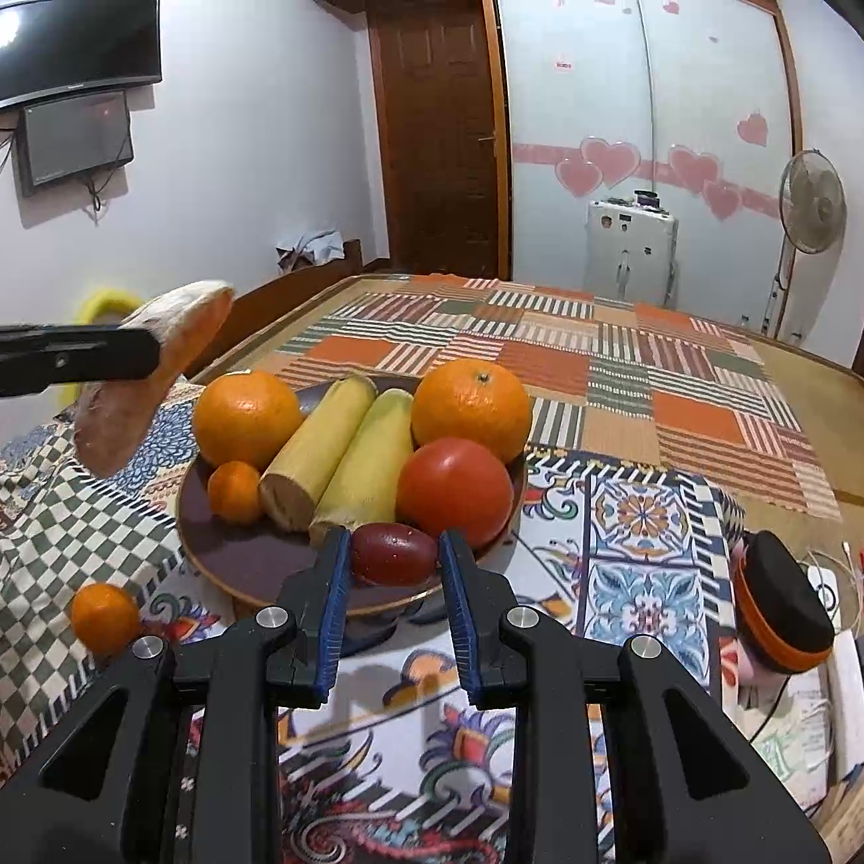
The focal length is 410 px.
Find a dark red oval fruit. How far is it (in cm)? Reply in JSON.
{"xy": [390, 553], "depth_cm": 11.0}
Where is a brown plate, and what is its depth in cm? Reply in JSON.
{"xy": [250, 562], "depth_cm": 18.3}
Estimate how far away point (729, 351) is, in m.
0.766
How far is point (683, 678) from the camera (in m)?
0.052
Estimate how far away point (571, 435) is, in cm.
56.0
